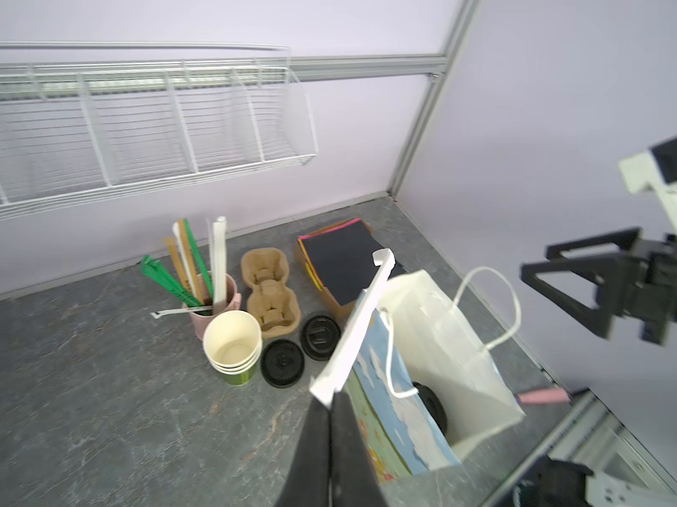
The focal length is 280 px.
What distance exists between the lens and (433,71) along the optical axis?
2.477 ft

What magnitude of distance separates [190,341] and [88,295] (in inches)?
9.79

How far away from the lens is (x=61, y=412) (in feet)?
1.518

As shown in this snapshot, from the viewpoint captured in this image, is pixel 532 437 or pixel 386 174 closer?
pixel 532 437

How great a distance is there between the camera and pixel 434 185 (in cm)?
90.8

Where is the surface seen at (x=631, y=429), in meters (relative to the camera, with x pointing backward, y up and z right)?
(-0.660, -0.360, 0.637)

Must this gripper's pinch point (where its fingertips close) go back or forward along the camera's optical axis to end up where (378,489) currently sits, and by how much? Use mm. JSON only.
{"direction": "back", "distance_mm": 35}

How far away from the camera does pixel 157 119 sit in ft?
1.672

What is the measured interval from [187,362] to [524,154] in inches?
33.44

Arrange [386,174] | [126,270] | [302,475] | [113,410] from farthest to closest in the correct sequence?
[386,174] > [126,270] > [113,410] > [302,475]

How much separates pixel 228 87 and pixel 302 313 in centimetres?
46.6

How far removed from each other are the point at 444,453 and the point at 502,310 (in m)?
0.639

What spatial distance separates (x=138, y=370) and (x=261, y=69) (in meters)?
0.583

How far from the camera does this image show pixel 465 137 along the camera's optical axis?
787 mm

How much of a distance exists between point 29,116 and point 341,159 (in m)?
0.641

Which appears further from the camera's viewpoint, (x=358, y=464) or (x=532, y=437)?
(x=532, y=437)

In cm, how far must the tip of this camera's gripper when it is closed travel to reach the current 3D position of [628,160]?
31.4

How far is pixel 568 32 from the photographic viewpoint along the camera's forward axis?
0.563 metres

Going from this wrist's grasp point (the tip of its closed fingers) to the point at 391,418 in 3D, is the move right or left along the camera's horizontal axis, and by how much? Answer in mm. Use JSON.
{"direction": "right", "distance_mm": 74}

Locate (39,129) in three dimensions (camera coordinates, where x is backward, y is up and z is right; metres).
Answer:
(-0.429, 0.185, -0.479)

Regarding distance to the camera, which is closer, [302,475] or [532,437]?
[302,475]

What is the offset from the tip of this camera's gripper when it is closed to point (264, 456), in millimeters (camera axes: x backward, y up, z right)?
(-393, -276, -123)

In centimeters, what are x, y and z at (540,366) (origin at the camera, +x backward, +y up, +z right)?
(-71.6, -25.3, 48.3)

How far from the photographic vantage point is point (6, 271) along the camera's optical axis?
543mm

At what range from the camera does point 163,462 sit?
0.454 metres

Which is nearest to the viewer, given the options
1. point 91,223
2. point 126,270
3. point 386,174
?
point 91,223

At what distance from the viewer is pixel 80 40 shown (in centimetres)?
39.0
